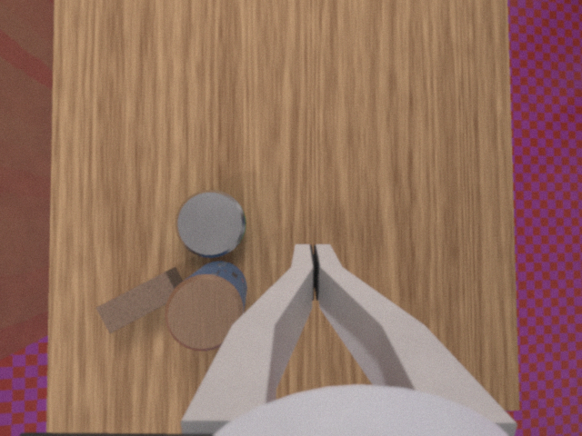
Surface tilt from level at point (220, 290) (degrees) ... 0 deg
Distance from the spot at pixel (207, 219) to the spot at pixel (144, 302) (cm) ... 11.9cm
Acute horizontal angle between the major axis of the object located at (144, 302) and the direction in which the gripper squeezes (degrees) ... 27 deg
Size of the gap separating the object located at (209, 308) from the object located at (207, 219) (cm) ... 0.8cm
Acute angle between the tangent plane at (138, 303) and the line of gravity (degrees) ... 90 deg
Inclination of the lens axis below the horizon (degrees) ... 83 deg
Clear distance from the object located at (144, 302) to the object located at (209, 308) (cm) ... 0.4cm
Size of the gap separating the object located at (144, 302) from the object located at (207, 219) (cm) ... 3.3cm
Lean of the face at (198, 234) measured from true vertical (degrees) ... 90 deg
